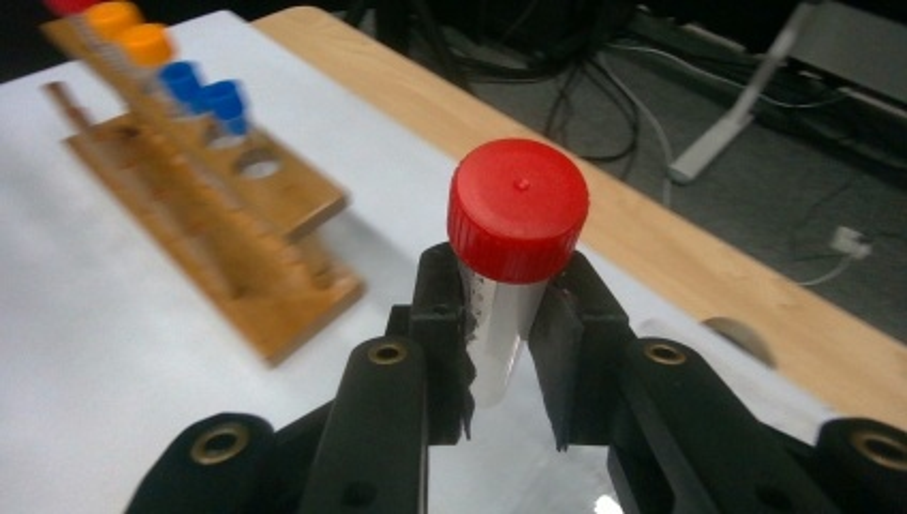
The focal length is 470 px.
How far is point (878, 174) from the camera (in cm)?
135.8
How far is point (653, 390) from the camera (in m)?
0.062
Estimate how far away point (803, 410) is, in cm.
25.4
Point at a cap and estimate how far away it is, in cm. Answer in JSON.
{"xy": [518, 208], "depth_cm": 5.7}
